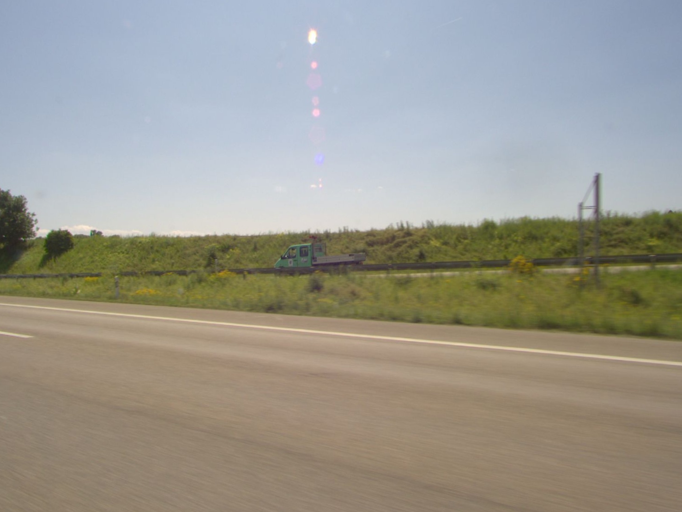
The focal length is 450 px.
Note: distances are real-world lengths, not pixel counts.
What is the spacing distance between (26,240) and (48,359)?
62501 millimetres

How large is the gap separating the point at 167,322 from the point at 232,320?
1.73 meters

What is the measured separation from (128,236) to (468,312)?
4618 cm

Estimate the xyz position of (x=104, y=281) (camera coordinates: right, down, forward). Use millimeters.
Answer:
(-12787, 1324, 23879)

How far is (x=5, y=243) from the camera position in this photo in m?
61.5

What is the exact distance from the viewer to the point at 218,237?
145ft

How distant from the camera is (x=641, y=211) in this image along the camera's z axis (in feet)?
101

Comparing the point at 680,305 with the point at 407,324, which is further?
the point at 680,305

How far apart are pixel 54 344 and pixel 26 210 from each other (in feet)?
204

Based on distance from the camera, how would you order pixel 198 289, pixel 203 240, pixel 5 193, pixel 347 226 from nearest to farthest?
1. pixel 198 289
2. pixel 347 226
3. pixel 203 240
4. pixel 5 193

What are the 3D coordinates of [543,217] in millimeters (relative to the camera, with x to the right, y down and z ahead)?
(14260, -2584, 32705)

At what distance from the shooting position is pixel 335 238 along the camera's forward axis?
39.6 meters

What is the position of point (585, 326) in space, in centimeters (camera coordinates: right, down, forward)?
(573, 161, 1092)

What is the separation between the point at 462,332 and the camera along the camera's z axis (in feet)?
34.9

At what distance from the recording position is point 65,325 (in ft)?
37.2

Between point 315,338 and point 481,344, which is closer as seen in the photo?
point 481,344

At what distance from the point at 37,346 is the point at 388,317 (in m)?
8.56

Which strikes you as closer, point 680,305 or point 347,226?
point 680,305

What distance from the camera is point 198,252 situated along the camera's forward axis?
4318cm

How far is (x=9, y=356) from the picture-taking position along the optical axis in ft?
23.8

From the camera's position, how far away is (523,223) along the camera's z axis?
33.4m

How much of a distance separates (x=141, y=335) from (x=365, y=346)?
4952mm

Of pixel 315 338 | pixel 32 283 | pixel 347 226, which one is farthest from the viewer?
pixel 347 226
